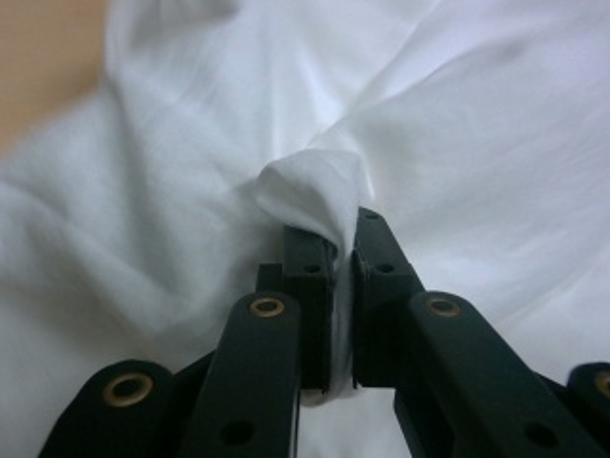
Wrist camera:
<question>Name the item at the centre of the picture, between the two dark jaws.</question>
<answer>A fold of white cloth</answer>
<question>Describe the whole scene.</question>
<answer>A black gripper reaches up from the bottom of the picture and pinches a fold of white cloth between its jaws. The rest of the cloth is spread loosely and wrinkled across most of the view. A blurry, light brown surface shows in the top left corner.</answer>
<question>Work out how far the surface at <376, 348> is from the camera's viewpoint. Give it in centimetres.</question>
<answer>8.2 cm</answer>
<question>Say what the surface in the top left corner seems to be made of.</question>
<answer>Possibly wood, light brown</answer>
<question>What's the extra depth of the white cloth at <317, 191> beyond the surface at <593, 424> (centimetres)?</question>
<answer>4.1 cm</answer>
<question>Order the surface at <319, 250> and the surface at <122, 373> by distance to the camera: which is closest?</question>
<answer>the surface at <122, 373></answer>
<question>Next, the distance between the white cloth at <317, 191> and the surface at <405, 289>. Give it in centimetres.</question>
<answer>3.1 cm</answer>
